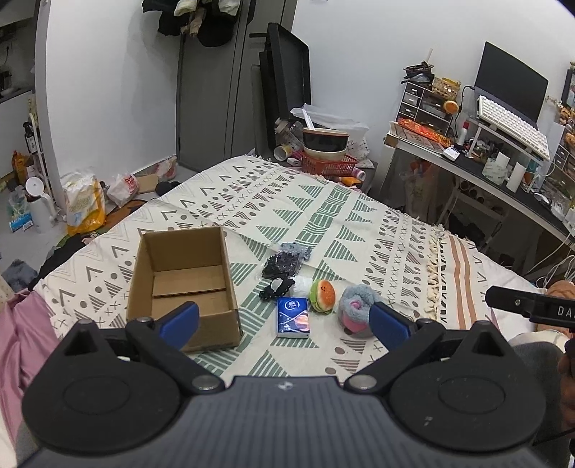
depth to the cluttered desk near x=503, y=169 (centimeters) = 60.0
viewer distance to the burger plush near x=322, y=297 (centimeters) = 45.0
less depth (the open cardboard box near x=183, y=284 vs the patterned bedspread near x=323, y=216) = open cardboard box
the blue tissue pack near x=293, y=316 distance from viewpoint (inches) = 16.6
